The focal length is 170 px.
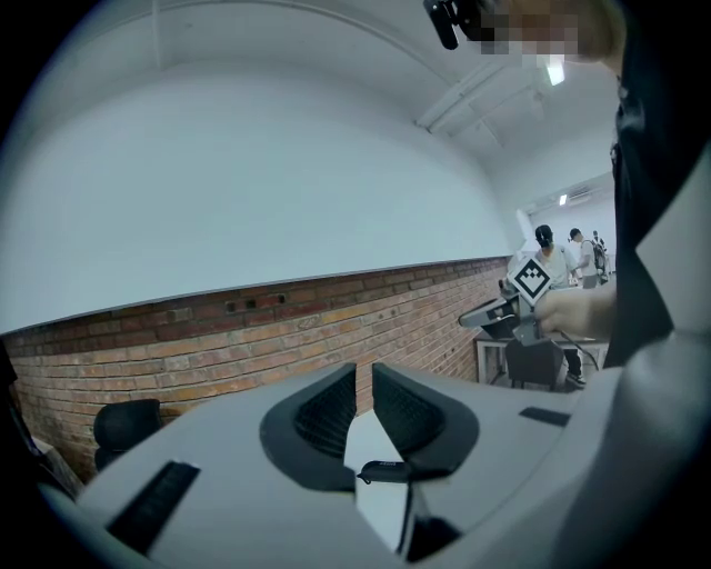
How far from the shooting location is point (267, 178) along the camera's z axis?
52.1cm

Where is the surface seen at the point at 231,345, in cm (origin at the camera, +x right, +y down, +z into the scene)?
(-46.9, 22.5, 52.2)

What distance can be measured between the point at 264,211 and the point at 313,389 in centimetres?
60.8

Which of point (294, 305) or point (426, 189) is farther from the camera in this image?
point (426, 189)

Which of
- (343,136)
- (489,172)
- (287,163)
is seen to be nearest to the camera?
(287,163)

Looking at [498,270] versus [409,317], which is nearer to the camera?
[409,317]

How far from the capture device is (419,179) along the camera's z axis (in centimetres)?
96.8

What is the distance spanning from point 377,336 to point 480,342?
1069 millimetres

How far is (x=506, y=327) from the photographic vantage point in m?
0.24

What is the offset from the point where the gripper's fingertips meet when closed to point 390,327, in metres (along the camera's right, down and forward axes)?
(0.171, 0.171, 0.753)

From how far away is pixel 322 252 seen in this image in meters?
0.59

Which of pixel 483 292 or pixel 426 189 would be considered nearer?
pixel 426 189

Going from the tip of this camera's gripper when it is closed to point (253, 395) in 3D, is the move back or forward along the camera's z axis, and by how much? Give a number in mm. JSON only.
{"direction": "back", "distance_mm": 44}

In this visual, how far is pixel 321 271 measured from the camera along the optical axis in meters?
0.58

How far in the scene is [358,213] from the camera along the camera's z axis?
0.69 metres

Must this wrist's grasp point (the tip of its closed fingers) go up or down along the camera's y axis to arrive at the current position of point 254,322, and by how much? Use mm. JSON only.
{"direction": "down", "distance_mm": 92}

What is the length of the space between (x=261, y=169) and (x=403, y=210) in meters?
0.69

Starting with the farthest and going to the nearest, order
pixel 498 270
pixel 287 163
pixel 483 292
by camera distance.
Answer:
pixel 498 270 → pixel 483 292 → pixel 287 163

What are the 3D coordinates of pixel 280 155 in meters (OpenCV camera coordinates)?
(-0.315, -0.538, 0.553)

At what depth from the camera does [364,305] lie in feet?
2.66

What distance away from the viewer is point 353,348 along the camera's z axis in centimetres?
75.0

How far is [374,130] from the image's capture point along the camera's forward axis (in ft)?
2.80

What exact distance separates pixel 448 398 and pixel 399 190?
0.99m

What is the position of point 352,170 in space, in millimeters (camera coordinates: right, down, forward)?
(-19, -551, 712)

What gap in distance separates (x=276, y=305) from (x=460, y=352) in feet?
4.38

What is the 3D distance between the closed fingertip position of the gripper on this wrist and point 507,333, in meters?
0.31

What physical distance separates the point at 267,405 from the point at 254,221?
589mm
